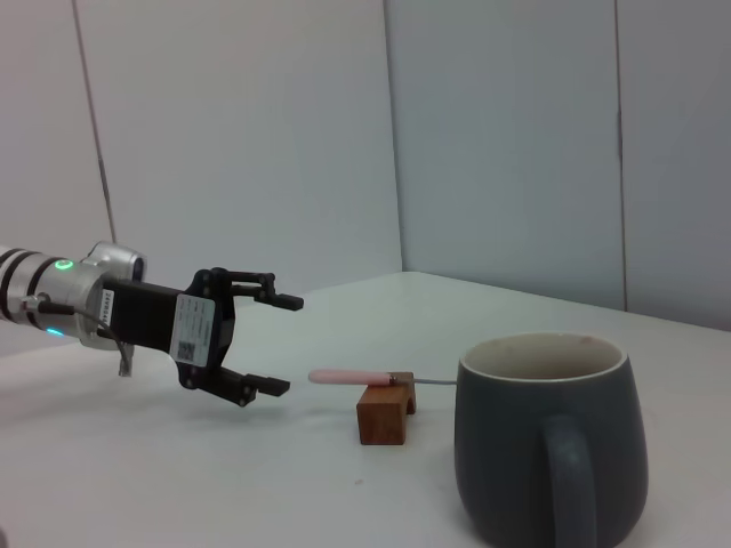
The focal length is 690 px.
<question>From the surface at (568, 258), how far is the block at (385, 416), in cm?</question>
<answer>Close to 42.6 cm.</answer>
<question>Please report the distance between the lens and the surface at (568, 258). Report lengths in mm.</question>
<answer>The surface at (568, 258) sits about 805 mm away.</answer>
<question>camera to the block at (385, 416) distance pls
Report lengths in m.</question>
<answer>Roughly 0.457 m from the viewpoint.</answer>
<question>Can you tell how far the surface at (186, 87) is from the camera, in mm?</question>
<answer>The camera is 851 mm from the surface at (186, 87).</answer>
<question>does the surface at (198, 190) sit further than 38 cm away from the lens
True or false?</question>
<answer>True</answer>
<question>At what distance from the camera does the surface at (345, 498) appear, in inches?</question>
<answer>15.7 in or so.</answer>
